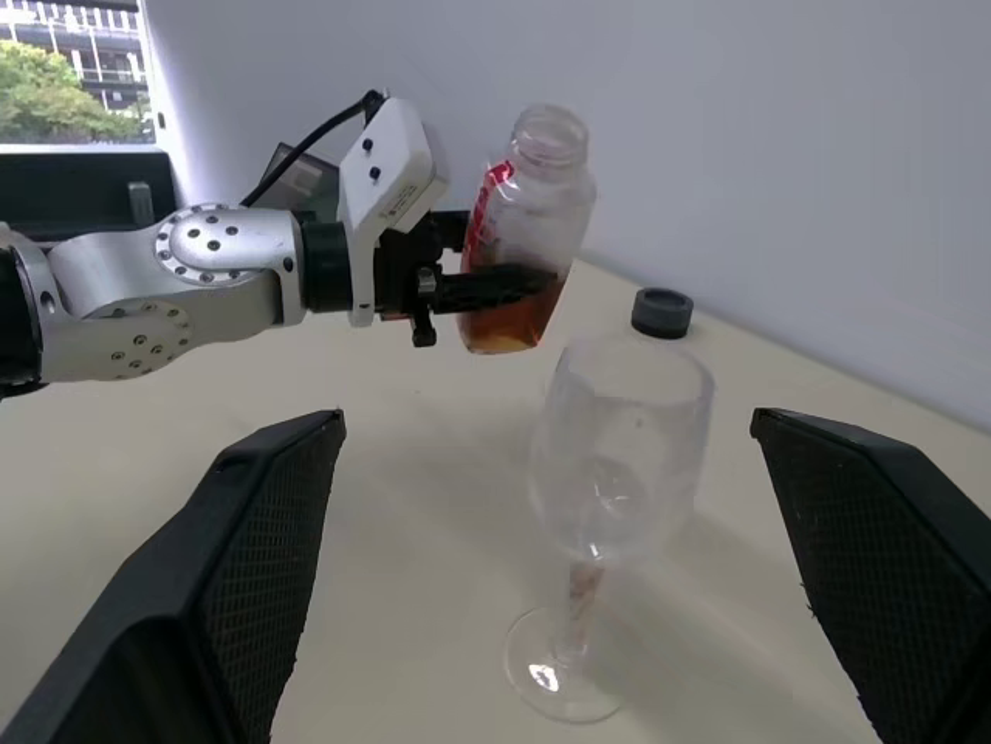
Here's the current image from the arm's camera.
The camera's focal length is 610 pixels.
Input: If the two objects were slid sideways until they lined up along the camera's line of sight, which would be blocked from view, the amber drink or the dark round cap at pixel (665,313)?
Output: The dark round cap
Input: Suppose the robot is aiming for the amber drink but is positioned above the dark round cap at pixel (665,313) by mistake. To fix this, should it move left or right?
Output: Left
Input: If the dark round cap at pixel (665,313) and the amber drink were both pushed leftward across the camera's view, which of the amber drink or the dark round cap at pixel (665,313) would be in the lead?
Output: The amber drink
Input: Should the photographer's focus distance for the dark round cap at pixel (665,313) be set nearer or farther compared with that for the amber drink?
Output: Farther
